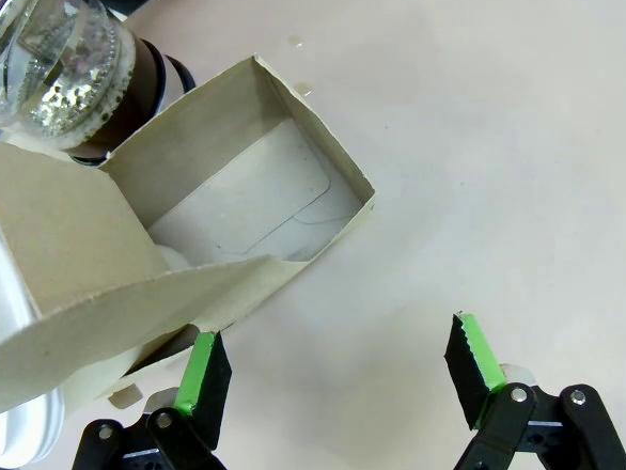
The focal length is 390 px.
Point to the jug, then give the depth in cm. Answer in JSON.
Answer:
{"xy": [48, 71], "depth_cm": 13.1}

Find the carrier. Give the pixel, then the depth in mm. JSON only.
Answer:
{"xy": [240, 222], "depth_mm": 249}

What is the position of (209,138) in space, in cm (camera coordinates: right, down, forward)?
(-5.8, -5.4, 20.8)

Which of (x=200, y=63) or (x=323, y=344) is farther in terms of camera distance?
(x=200, y=63)

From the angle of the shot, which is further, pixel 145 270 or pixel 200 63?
pixel 200 63

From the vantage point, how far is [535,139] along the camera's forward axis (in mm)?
226

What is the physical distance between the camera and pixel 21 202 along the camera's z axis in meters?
0.087

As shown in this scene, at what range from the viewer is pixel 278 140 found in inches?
9.81

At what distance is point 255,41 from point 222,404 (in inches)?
9.52

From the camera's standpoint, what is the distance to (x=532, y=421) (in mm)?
82

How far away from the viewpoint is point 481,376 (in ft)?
0.331

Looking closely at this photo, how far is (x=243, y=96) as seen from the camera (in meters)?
0.190

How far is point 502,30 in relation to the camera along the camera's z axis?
0.234m

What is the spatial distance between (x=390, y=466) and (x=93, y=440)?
20.9cm

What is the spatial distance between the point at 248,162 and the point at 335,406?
0.169 metres

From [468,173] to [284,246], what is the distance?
0.414 ft

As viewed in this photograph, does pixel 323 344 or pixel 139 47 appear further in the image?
pixel 323 344

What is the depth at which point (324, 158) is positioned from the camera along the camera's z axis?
24.4 cm

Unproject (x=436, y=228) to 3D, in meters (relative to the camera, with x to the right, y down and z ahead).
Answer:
(0.076, -0.004, 0.232)
